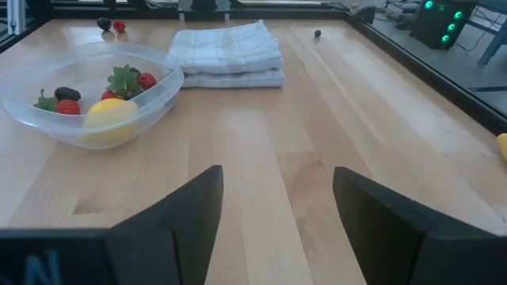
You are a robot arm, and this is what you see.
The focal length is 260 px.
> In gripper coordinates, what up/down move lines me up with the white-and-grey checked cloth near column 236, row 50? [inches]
up 1.9 in
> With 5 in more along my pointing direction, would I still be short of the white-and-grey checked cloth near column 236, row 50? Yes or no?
yes
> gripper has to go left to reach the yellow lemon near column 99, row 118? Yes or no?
yes
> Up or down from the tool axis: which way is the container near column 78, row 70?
up
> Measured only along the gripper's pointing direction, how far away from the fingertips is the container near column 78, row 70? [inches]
about 10.4 in
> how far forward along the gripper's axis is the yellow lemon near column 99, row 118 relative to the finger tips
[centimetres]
about 13.5 cm
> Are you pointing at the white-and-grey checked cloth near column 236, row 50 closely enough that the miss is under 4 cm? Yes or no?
no
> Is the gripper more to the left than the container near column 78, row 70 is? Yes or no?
no
